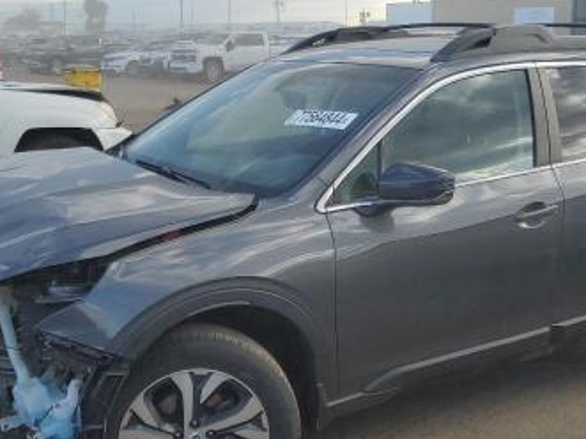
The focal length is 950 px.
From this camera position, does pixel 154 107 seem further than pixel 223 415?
Yes

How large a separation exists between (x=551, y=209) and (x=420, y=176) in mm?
901

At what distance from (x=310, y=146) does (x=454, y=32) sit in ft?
5.16

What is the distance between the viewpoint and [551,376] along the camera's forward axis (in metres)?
5.05

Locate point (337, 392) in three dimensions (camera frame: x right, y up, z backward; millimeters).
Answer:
(171, -668, -3669)

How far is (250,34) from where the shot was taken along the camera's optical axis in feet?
113

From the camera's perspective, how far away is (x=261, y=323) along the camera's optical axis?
3531 millimetres

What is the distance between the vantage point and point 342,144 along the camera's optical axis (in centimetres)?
376

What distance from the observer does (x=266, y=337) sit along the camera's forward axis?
3598 millimetres

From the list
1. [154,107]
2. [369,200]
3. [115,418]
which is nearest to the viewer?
[115,418]

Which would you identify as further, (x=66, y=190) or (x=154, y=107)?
(x=154, y=107)

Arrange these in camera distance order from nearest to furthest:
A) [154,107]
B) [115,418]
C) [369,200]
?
[115,418] → [369,200] → [154,107]

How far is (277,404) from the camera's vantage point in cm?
342

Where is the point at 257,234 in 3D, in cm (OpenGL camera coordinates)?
(-13, -5, -343)

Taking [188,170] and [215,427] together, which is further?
[188,170]

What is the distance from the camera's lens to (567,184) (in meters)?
4.27

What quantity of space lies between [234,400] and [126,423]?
1.35ft

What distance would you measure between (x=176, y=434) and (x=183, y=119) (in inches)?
77.3

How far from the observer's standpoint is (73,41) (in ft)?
162

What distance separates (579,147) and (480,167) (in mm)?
608

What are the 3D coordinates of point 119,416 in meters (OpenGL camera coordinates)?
(-0.58, -0.66, -3.14)

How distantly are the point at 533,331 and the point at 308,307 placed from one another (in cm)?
127

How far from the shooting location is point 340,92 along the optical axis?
414 centimetres
